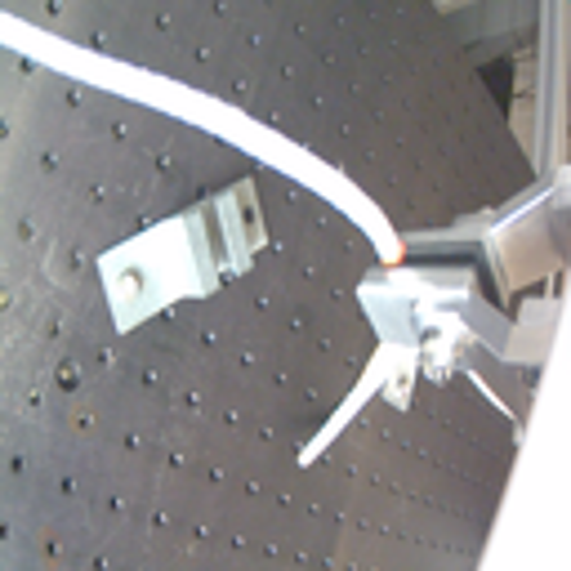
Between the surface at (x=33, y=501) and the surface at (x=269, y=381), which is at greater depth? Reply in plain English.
The surface at (x=269, y=381), it's more distant.
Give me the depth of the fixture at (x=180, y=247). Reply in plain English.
It's roughly 216 mm from the lens.
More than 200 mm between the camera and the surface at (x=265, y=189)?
Yes.
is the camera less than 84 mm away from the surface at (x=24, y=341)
No.
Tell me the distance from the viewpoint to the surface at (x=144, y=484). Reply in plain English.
It's roughly 226 mm from the lens.
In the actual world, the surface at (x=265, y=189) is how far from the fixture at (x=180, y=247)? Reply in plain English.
~69 mm
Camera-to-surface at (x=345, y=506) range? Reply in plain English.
Depth: 307 mm.
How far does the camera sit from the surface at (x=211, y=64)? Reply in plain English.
Close to 245 mm.
